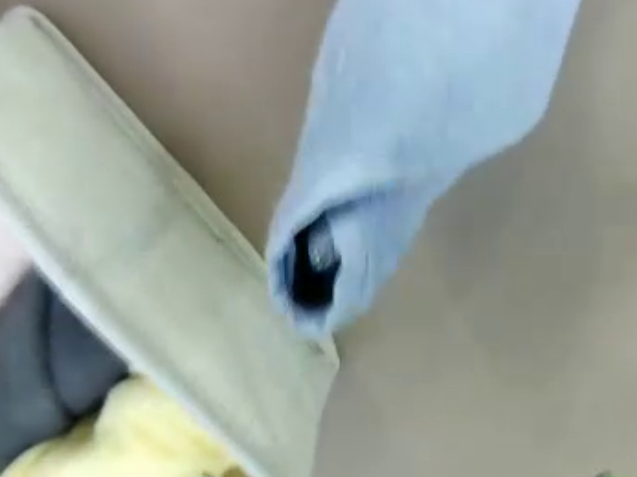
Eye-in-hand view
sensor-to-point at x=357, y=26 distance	7.0 inches
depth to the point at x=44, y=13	13.0 inches
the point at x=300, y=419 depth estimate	11.9 inches
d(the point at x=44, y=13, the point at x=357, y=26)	9.1 inches
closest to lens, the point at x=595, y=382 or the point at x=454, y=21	the point at x=454, y=21
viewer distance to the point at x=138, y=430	12.1 inches
